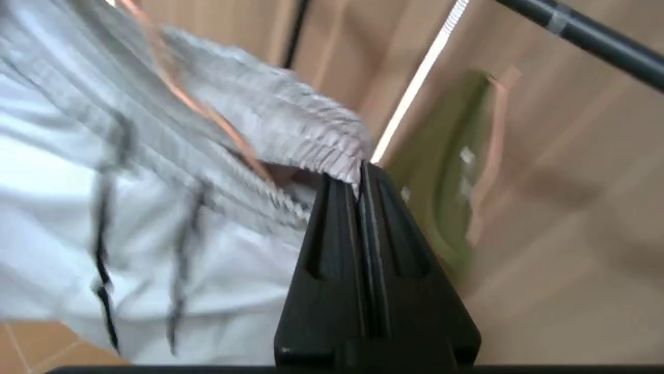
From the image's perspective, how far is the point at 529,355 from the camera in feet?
2.496

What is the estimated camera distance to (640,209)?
47.8 centimetres
